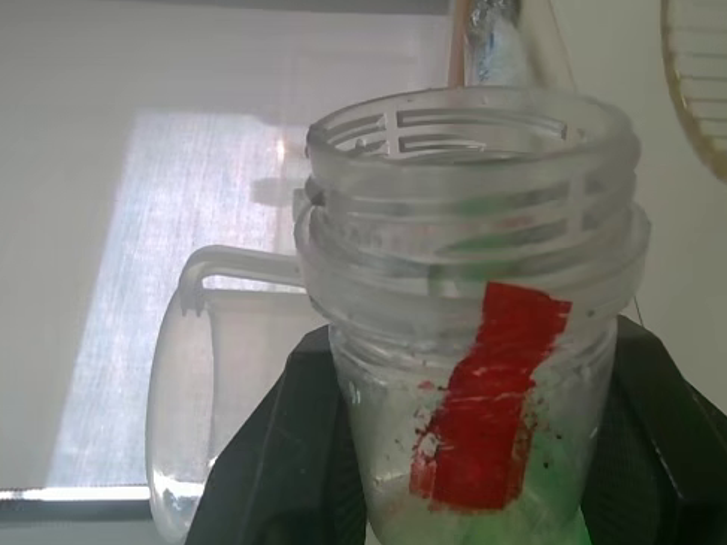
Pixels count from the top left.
Distance from the spot at (54, 233) to the spot at (382, 483), in centimeters? Format: JSON
Answer:
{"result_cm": 85.1}
Tell me if the spot at (403, 385) is beyond 10 centimeters from the camera. Format: JSON
Answer:
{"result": false}
What's the camera's distance to the spot at (93, 235), in centimeters? Format: JSON
Answer:
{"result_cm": 81.4}
With the spot at (269, 466) as zero, what's the depth of the spot at (54, 233), in centimeters? Format: JSON
Answer:
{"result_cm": 74.8}
Need depth of the spot at (126, 206) from the camera. (in centimeters) Format: JSON
Answer:
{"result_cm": 83.3}
